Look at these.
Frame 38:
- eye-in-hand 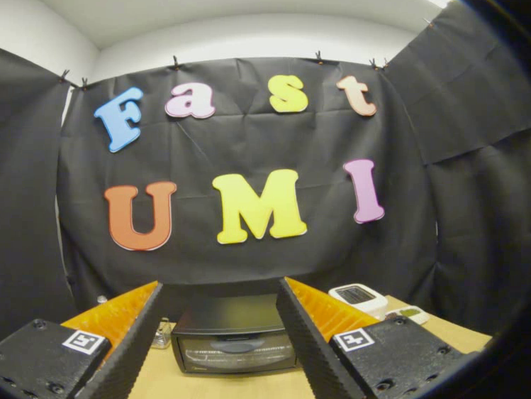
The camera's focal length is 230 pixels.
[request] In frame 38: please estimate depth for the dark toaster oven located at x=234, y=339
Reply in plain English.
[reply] 15 inches from the camera.
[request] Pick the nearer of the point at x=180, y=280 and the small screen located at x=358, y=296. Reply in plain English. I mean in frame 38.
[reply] It's the small screen located at x=358, y=296.
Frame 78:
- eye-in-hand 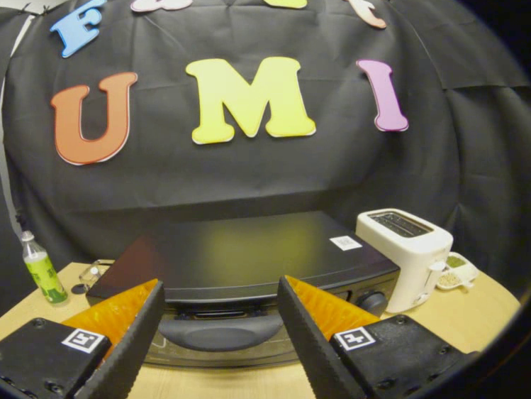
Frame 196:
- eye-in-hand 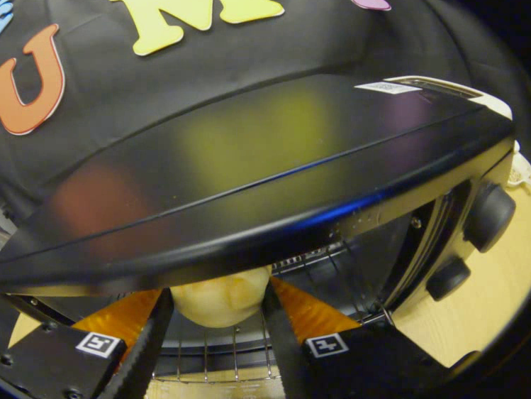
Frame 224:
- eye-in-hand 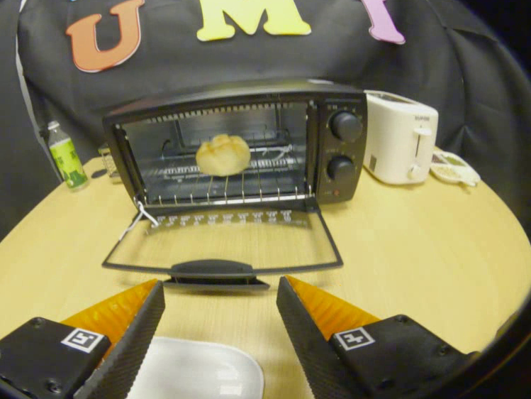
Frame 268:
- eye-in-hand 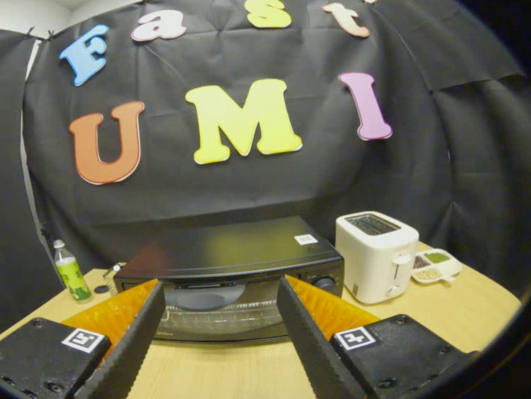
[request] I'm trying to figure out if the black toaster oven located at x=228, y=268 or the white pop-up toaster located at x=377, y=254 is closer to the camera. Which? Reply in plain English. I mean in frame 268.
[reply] The black toaster oven sits closer.
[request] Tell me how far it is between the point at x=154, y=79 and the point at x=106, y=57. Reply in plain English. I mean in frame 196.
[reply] Somewhere around 5 inches.
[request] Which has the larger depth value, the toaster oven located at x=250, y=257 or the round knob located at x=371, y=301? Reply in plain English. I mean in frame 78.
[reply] The toaster oven is farther.
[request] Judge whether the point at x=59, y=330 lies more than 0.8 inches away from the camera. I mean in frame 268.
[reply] yes
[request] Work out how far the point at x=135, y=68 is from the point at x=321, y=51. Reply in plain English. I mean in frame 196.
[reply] Around 15 inches, point to point.
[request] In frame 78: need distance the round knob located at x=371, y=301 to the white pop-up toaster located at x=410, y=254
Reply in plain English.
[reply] About 6 inches apart.
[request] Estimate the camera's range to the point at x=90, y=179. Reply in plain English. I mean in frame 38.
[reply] The depth is 29 inches.
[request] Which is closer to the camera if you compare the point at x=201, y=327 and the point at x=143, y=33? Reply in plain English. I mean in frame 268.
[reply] The nearer one is the point at x=201, y=327.
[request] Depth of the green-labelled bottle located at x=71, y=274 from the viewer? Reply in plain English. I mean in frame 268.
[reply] 14 inches or so.
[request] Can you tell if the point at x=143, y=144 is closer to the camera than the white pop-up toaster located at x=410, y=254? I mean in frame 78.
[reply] no
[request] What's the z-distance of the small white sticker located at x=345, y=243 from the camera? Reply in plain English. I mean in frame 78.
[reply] Maybe 11 inches.
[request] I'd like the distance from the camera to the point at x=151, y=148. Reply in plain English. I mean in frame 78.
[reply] That's 20 inches.
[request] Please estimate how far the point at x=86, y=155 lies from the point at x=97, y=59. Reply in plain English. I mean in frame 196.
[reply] Roughly 10 inches.
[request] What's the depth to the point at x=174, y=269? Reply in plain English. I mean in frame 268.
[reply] Depth: 11 inches.
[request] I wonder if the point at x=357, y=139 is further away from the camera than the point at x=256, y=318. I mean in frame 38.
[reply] yes
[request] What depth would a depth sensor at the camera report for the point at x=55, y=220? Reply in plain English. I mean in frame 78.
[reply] 19 inches or so.
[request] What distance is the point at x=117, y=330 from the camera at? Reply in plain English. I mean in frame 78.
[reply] 3 inches, roughly.
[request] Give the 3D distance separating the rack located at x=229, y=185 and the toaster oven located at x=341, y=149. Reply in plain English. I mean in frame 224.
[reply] ~7 inches
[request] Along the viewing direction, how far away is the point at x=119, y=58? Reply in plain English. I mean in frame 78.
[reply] Somewhere near 18 inches.
